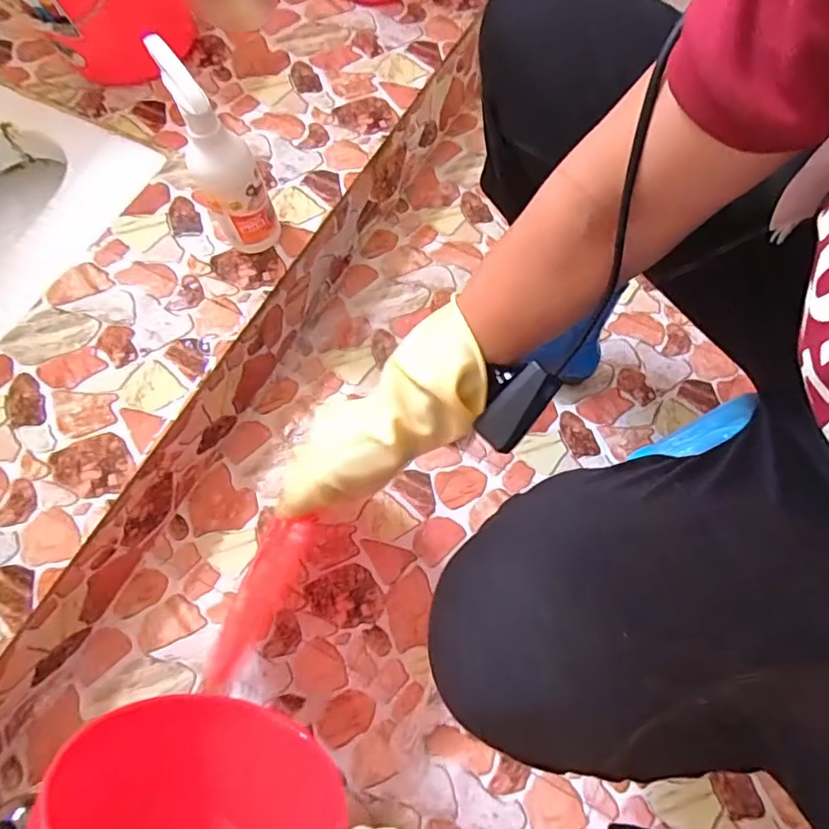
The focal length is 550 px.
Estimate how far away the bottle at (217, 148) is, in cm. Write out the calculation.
Opposite edges: (160, 37), (240, 252)
Real span: about 26.1 cm
Span in pixels = sqrt((240 - 160)^2 + (252 - 37)^2) = 229 px
Distance = focal length * real span / span in pixels = 550 * 26.1 / 229 = 62.7 cm
